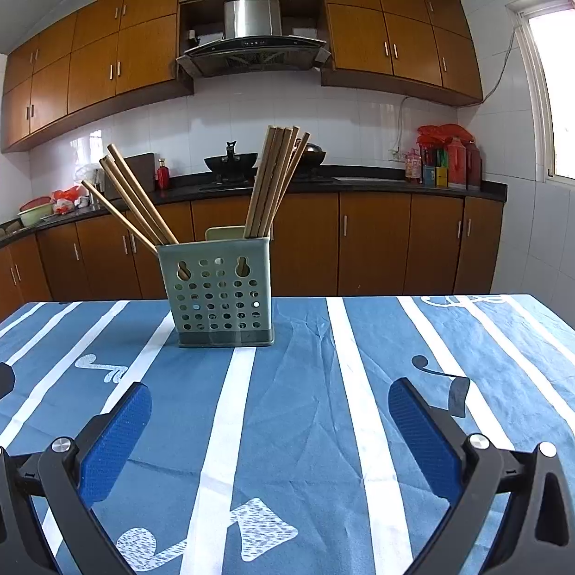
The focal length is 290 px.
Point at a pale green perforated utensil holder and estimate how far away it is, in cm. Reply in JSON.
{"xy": [223, 303], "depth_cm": 34.8}
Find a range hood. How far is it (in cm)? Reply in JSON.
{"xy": [241, 57], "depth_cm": 124.9}
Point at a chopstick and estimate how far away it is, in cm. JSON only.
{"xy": [121, 164], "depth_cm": 23.4}
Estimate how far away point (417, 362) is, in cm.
32.0
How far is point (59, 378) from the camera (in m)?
0.30
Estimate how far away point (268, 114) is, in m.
1.66
